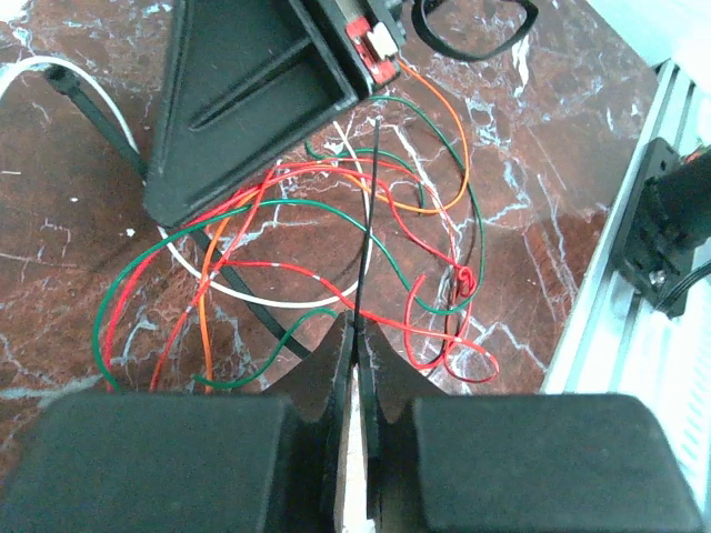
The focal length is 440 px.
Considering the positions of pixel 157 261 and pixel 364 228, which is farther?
pixel 364 228

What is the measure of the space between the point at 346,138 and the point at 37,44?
151 millimetres

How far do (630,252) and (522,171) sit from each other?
0.100 metres

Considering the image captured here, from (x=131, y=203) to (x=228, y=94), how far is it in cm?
7.7

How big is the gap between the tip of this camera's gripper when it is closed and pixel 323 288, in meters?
0.061

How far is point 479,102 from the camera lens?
32.4 centimetres

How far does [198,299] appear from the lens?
181 mm

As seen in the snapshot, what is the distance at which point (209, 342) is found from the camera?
6.96 inches

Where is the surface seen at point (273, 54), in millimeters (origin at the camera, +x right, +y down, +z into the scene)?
(-27, -70, 141)

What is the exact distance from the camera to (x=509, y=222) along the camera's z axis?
287mm

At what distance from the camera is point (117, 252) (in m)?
0.175

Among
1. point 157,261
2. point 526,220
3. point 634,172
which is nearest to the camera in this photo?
point 157,261

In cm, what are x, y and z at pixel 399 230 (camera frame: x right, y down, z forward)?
(2.4, -2.1, 24.3)

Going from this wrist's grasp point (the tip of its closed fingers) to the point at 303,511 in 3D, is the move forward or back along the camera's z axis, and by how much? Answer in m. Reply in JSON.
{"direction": "back", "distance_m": 0.099}

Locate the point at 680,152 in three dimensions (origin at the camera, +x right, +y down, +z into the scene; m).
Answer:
(0.333, -0.119, 0.443)

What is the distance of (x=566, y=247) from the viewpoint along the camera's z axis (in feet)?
0.996

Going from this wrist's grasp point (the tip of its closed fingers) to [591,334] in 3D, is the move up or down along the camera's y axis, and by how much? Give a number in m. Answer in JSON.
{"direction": "down", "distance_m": 0.025}

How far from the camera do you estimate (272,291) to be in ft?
0.647

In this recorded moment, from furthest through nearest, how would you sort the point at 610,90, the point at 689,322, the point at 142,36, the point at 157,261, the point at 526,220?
the point at 610,90 → the point at 689,322 → the point at 526,220 → the point at 142,36 → the point at 157,261

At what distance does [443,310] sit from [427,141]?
0.115 metres

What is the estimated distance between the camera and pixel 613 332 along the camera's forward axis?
0.289 metres

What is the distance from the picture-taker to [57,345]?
154 mm

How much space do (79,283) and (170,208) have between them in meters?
0.054

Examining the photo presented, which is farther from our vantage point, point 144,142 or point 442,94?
point 442,94

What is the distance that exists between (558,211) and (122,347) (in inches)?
11.39

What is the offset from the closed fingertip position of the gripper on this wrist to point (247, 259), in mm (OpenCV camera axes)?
(-44, -22, 48)
